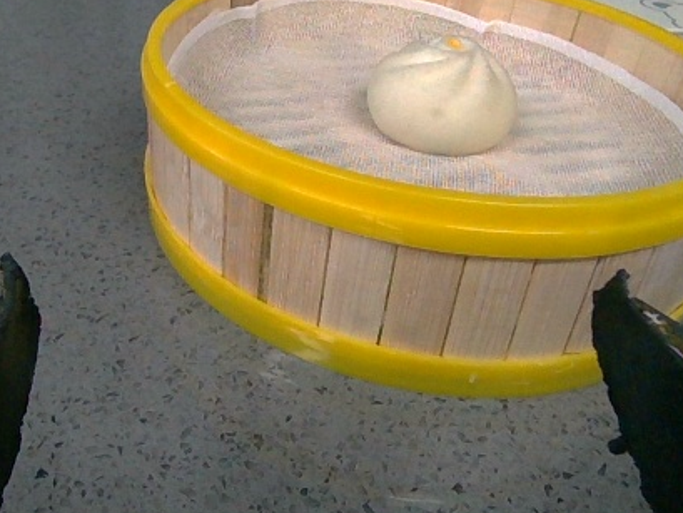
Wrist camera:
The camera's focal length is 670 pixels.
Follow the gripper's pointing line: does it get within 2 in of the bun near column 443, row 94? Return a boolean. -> False
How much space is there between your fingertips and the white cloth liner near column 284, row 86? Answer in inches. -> The white cloth liner near column 284, row 86 is located 8.3 in from the end effector's fingertips.
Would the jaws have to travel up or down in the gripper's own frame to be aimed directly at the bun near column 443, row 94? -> In the gripper frame, the vertical direction toward the bun near column 443, row 94 is down.
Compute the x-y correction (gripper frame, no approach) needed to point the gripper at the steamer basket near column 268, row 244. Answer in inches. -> Aligning the claw with the steamer basket near column 268, row 244 in the tool frame takes 0.1 in to the left and 1.8 in down.
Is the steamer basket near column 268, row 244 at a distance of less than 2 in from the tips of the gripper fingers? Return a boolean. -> False
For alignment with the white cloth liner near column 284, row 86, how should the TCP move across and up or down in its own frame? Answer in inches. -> The alignment correction needed for the white cloth liner near column 284, row 86 in the tool frame is 0.3 in to the right and 2.0 in down.
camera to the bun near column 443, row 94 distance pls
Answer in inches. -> In this image, the depth of the bun near column 443, row 94 is roughly 9.8 in.
